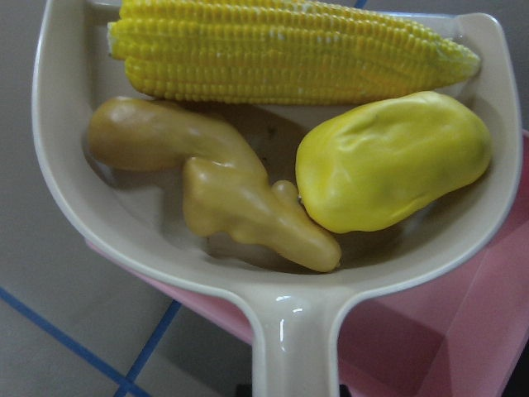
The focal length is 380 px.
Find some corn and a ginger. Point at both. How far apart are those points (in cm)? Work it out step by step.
Corn: pixel (289, 54), depth: about 17.0 cm
Ginger: pixel (239, 198), depth: about 17.2 cm
Gap across the image: about 6.8 cm
Depth gap = 17.2 - 17.0 = 0.2 cm
Distance = sqrt(gap across the image^2 + depth gap^2) = sqrt(6.8^2 + 0.2^2) = 6.8 cm
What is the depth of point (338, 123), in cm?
16.8
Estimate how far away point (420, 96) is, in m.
0.172
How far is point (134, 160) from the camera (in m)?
0.177
